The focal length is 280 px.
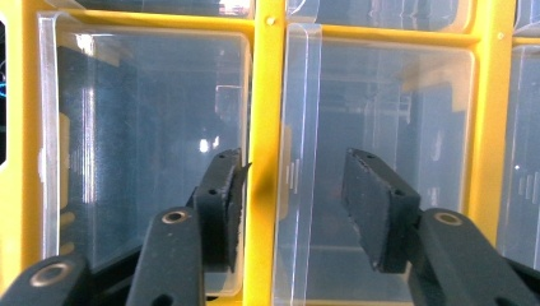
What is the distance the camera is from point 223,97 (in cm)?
12.4

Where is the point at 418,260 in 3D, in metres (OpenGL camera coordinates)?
(0.037, -0.027, -0.069)

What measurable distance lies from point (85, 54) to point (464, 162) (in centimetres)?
16.7

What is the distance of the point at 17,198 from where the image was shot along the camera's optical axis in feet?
0.338

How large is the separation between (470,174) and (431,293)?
76 mm

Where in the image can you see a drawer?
(395, 114)

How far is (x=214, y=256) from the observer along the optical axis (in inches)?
2.87

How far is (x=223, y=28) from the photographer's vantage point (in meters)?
0.114

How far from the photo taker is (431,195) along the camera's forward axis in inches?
4.57

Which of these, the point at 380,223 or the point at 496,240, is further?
the point at 496,240

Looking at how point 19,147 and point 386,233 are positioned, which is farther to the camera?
point 19,147

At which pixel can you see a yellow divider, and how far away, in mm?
(262, 158), 113 mm

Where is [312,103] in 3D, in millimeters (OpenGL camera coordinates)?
(17, 20, -110)

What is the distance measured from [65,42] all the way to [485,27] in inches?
6.73

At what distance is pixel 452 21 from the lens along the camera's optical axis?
120 millimetres

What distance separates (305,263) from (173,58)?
10.4cm

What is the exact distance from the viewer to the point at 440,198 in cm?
12.2

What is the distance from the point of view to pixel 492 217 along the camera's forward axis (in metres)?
0.116
